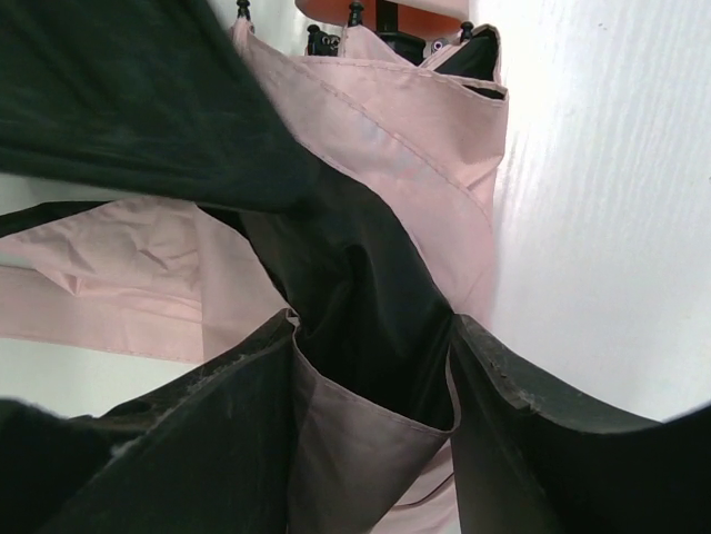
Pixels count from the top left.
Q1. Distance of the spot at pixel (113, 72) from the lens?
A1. Roughly 7.4 centimeters.

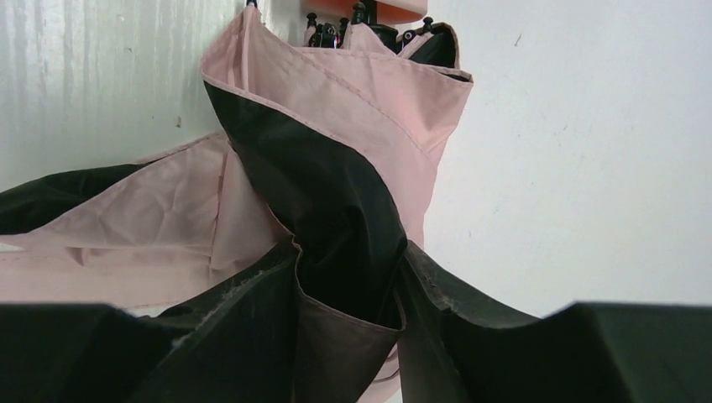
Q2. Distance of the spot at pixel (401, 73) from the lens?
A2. Roughly 11.6 centimeters.

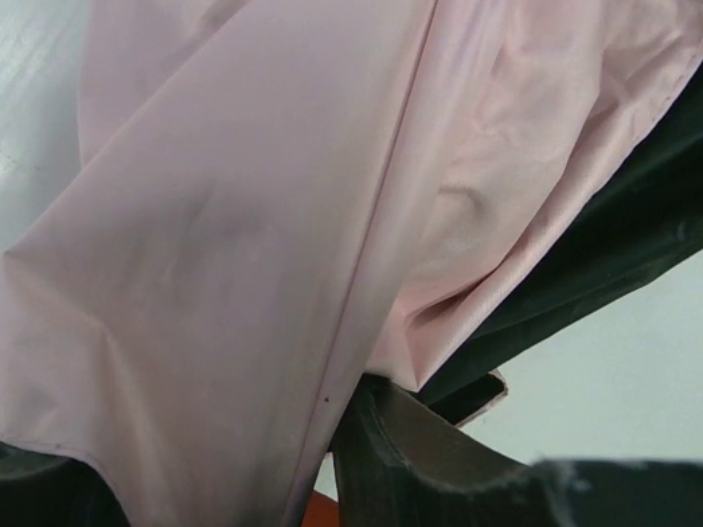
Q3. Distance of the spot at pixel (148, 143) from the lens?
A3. Roughly 10.3 centimeters.

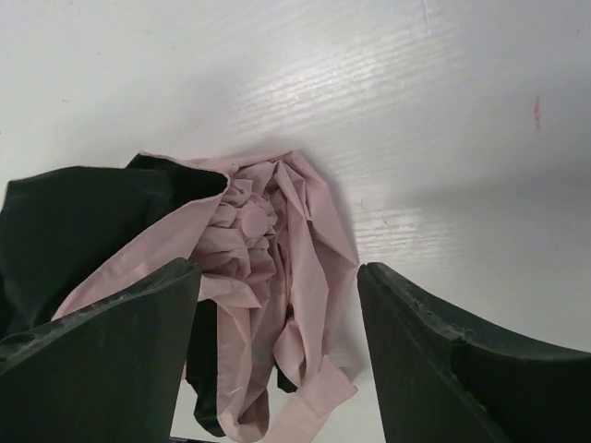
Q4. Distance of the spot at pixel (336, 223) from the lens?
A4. Roughly 22.9 centimeters.

